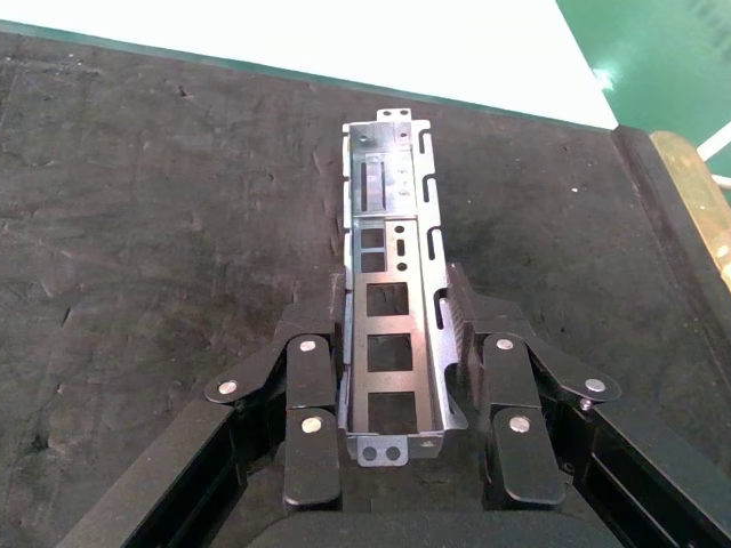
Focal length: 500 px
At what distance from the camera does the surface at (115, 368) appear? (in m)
The camera is separated from the surface at (115, 368) by 0.171 metres.
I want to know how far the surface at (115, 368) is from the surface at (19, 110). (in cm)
Measured point to point, the surface at (115, 368) and the surface at (19, 110) are 11.9 centimetres apart.
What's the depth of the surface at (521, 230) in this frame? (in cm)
Relative to the camera, the surface at (521, 230) sits at a depth of 25.3 centimetres.
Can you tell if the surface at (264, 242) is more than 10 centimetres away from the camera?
Yes
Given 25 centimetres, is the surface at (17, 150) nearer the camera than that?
Yes
